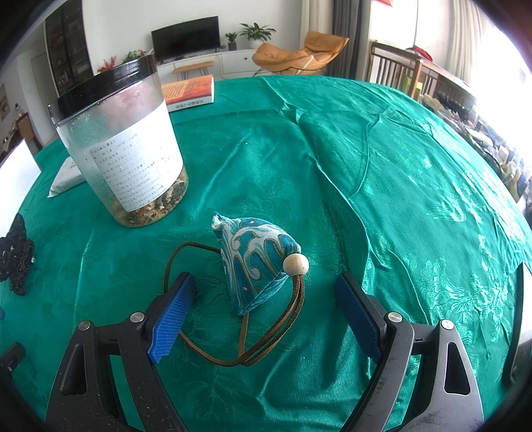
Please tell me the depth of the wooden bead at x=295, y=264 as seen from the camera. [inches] It's about 3.0in away.
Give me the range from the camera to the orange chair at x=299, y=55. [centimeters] Roughly 126.4cm.
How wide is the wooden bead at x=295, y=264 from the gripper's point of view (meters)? Close to 0.010m.
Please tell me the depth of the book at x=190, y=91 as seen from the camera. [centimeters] 28.8cm, roughly.
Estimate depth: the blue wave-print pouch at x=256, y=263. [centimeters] Looks like 8.5cm.
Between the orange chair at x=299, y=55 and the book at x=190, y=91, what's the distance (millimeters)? Just about 1545mm.
